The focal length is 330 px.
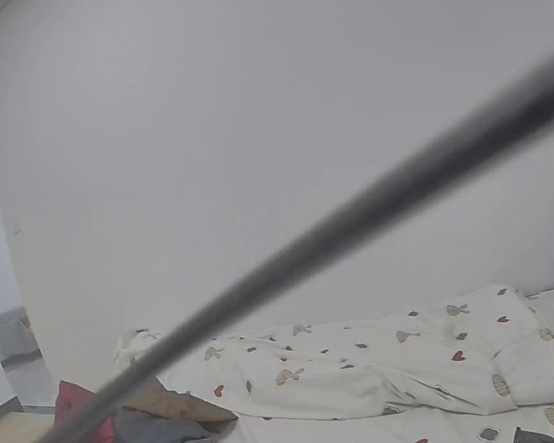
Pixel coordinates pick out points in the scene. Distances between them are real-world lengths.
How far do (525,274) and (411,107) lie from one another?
0.793 m

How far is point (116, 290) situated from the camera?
1.634m

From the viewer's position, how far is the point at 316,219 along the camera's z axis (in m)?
1.232

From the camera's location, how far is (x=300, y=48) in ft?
4.124

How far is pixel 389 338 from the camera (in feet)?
3.123

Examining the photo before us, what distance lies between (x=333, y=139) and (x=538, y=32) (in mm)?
950

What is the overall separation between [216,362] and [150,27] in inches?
57.17

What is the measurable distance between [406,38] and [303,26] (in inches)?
15.56

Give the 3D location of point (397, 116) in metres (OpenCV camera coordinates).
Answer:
(0.427, -0.403, 1.169)

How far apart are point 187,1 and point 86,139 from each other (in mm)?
794

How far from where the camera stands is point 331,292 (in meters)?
1.272

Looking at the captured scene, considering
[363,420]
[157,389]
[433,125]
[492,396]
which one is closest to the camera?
[492,396]

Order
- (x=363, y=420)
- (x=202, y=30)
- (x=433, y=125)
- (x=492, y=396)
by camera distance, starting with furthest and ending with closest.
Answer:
(x=202, y=30) → (x=433, y=125) → (x=363, y=420) → (x=492, y=396)

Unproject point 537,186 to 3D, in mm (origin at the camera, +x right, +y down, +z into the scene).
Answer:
(982, -174, 1029)

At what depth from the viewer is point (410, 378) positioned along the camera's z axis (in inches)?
26.04

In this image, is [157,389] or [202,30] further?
[202,30]

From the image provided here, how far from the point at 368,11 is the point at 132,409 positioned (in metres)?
1.497

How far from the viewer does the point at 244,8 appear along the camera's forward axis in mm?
1312

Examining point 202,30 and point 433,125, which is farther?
point 202,30

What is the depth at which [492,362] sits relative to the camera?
0.616 metres

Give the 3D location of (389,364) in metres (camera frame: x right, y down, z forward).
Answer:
(0.271, 0.355, 0.741)

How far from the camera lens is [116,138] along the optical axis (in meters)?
1.557

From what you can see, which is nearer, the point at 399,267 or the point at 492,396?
the point at 492,396
